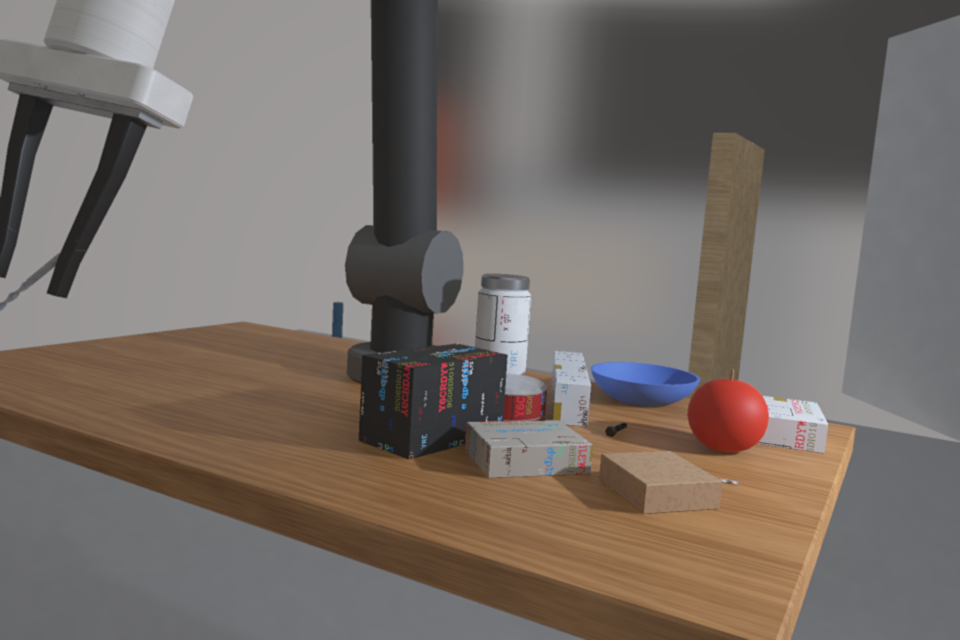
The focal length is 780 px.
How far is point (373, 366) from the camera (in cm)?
66.5
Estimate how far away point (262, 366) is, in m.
0.959
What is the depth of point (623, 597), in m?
0.433
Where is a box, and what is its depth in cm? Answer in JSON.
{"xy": [570, 389], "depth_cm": 77.6}
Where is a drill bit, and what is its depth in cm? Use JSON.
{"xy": [31, 281], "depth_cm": 51.3}
